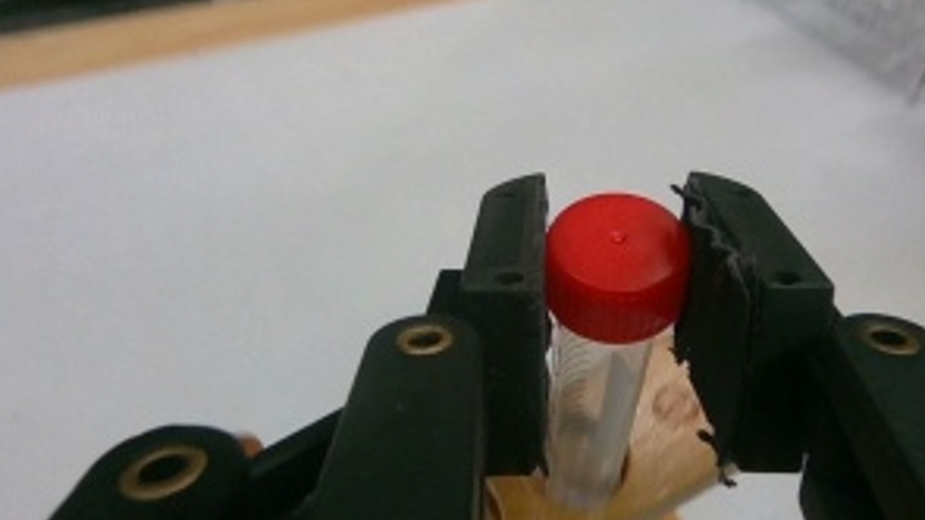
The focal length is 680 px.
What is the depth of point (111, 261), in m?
0.28
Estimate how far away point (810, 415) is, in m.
0.08
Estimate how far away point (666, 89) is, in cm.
40.6
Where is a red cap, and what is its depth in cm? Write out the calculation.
Pixel: (619, 245)
Opposite edges: (617, 195), (617, 343)
Size in the image = 343 - 195 = 148 px
True size ≈ 2.0 cm
Distance from the camera = focal length × true size / size in the image = 680 × 2.0 / 148 = 9.2 cm
